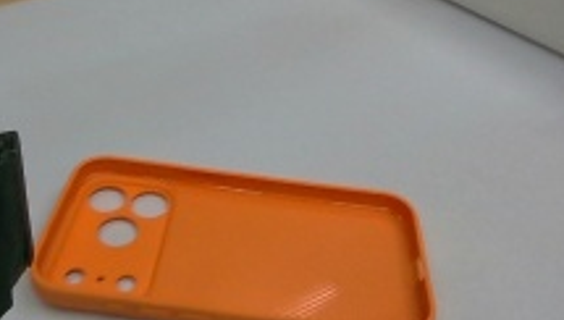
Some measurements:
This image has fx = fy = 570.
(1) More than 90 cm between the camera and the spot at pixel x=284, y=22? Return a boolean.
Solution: False
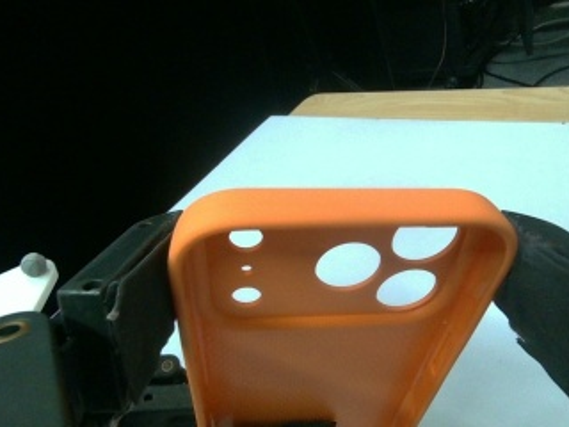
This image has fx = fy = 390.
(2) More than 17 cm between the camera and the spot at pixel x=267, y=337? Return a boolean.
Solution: False
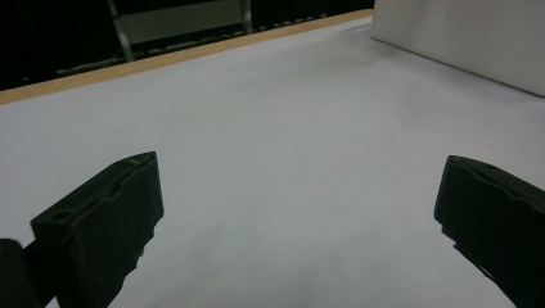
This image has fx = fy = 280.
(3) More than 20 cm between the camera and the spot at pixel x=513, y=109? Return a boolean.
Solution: True
